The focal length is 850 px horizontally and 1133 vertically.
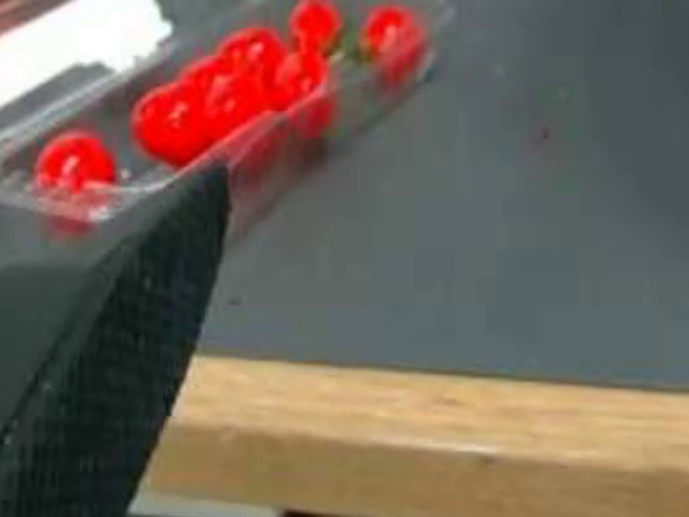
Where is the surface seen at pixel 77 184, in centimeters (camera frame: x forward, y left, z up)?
(32.8, 9.5, 2.1)

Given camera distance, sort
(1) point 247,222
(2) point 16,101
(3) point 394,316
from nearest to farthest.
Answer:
(3) point 394,316
(1) point 247,222
(2) point 16,101

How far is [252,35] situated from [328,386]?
198 millimetres

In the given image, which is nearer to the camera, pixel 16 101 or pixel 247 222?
pixel 247 222

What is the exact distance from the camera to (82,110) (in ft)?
1.27

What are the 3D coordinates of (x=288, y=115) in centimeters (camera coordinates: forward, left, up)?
(32.3, 2.0, 4.0)

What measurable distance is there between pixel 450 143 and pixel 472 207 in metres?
0.05

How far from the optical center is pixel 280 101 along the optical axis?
0.35m

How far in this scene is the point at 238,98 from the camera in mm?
345

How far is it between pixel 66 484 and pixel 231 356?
0.18 meters

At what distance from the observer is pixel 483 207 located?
12.43 inches

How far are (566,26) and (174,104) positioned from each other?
0.21m

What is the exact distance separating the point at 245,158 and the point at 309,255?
1.42 inches

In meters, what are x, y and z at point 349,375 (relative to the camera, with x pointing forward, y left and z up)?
(0.253, -0.002, -0.025)

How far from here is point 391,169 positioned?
0.35 metres

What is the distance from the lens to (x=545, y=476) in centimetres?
21.5

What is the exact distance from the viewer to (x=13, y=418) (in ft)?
0.28

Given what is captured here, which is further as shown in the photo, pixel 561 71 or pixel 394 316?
pixel 561 71

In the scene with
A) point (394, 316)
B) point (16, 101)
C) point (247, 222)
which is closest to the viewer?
point (394, 316)

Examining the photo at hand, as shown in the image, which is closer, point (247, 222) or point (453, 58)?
point (247, 222)

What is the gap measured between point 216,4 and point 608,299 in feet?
0.87

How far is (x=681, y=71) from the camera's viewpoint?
0.38 metres

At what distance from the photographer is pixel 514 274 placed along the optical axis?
27.9cm
